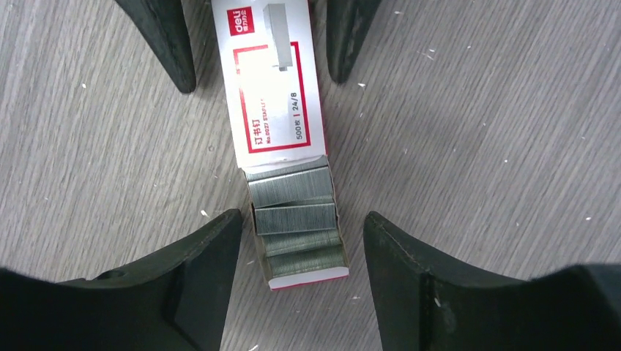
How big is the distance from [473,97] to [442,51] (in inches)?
1.00

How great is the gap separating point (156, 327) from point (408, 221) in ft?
0.39

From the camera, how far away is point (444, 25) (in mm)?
139

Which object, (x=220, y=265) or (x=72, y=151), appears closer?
(x=220, y=265)

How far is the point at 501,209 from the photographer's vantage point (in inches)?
6.04

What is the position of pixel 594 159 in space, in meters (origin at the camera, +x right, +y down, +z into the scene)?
(0.138, -0.010, 0.150)

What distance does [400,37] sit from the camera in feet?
0.46

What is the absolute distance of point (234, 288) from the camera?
158mm

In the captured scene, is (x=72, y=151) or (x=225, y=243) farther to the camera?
(x=72, y=151)

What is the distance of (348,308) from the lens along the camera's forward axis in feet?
0.53

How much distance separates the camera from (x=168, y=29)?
101mm

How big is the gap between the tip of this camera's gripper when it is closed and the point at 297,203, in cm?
0.9

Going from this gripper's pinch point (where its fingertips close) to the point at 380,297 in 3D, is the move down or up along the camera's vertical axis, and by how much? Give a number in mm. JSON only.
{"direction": "down", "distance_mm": 26}

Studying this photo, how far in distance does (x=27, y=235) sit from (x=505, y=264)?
0.775 ft

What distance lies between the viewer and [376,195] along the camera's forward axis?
0.15m

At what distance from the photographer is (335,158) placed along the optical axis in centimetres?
14.8

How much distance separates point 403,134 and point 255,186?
72mm

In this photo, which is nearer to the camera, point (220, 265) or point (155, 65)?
point (220, 265)

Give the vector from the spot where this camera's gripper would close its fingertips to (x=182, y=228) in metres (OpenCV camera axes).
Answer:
(-0.057, 0.006, 0.003)

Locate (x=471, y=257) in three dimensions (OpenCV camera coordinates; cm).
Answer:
(8.2, 3.9, 15.7)

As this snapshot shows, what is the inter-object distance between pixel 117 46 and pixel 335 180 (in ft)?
0.38

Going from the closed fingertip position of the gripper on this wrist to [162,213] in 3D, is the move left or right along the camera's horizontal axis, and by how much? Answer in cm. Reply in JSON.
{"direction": "left", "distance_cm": 6.6}

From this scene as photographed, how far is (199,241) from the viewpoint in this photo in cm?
10.2

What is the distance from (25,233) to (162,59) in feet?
0.39

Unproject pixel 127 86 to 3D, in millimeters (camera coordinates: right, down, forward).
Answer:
(-81, -42, 141)
